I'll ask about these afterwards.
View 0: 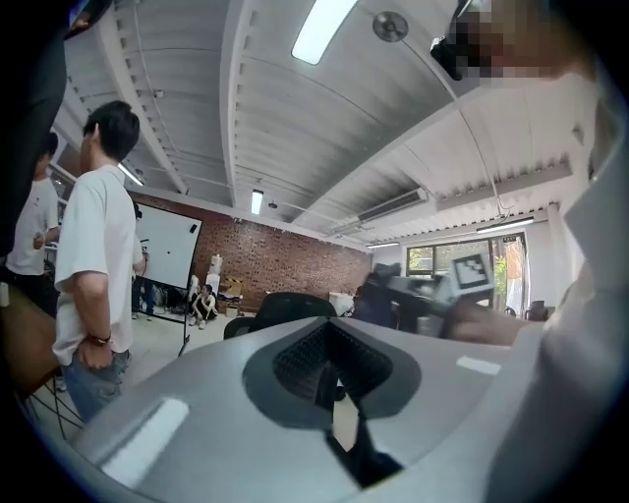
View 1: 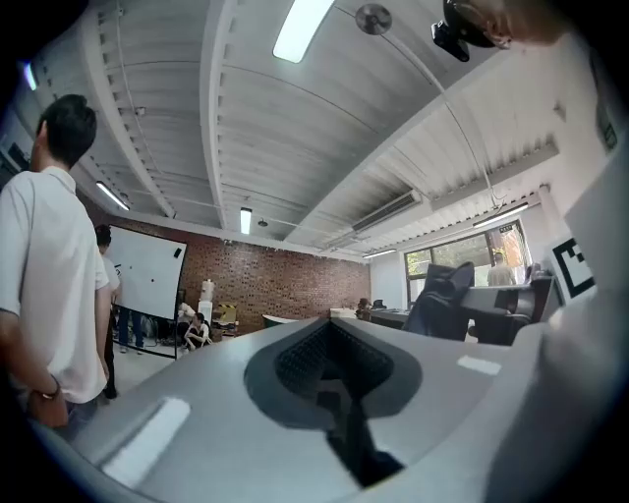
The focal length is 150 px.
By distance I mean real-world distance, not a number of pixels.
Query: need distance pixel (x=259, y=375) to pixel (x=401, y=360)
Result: 6.2 centimeters
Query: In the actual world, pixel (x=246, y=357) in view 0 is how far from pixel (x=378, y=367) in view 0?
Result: 6.6 centimeters
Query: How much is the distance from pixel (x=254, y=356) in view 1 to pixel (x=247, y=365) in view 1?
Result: 0.6 centimeters
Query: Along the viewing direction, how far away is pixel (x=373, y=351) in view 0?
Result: 6.5 centimeters
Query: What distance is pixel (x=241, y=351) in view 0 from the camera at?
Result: 6.2 centimeters
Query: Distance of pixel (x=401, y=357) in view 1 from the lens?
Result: 5.5 centimeters
